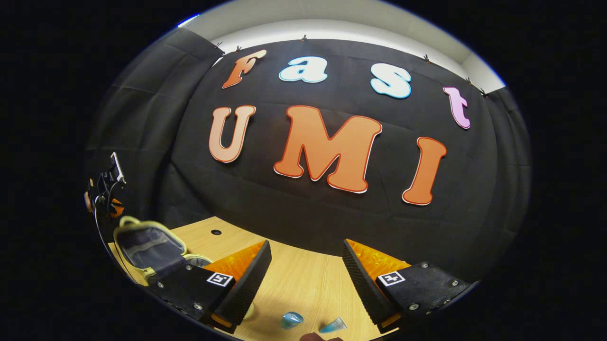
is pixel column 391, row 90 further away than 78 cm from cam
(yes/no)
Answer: no
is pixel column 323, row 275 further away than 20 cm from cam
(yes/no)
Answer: yes
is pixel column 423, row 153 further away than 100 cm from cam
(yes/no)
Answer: no
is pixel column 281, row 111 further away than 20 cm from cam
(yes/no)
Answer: yes
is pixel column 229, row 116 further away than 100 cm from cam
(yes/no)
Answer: no
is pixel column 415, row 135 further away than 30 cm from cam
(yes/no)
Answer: yes
